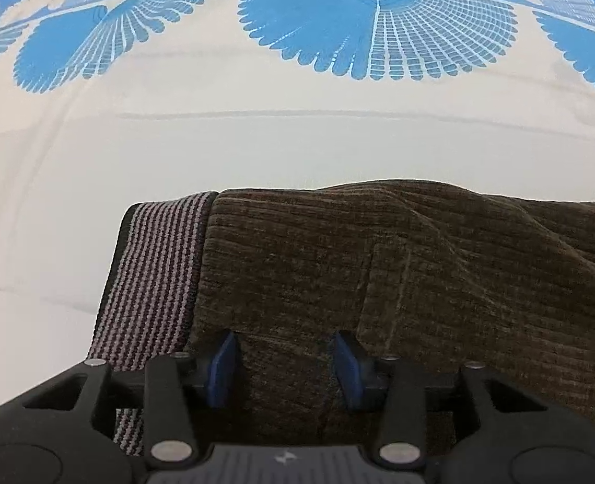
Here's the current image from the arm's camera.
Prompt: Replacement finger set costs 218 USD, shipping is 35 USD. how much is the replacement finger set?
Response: The replacement finger set is 218 USD.

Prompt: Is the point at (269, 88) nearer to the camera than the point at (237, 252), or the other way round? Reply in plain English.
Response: Closer: the point at (237, 252)

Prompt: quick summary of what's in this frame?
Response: A dark brown ribbed garment with a striped knit band lies on a white sheet with blue fan-like patterns, with a black gripper at the bottom edge.

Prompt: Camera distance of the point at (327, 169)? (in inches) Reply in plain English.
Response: Looks like 9.2 inches.

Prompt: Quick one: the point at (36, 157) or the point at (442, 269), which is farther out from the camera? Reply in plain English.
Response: My answer is the point at (36, 157).

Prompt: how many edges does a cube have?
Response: A cube has 12 edges.

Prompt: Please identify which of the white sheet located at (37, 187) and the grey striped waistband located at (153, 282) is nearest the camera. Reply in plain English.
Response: Looks like the grey striped waistband.

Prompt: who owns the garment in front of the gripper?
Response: Can't tell who owns it from the photo.

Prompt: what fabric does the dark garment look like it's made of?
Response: It looks like corduroy or a similar ribbed fabric.

